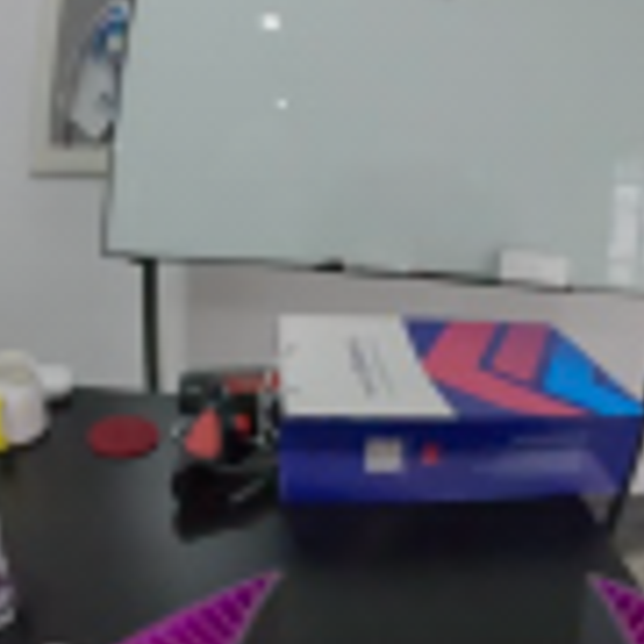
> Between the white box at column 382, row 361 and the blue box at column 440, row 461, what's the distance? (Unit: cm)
17.1cm
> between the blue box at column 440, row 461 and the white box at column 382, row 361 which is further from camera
the white box
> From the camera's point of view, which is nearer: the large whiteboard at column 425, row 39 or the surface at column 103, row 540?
the surface at column 103, row 540
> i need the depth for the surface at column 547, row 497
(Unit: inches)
25.9in
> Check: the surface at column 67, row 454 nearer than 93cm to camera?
yes
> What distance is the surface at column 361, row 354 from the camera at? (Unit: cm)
78.3cm
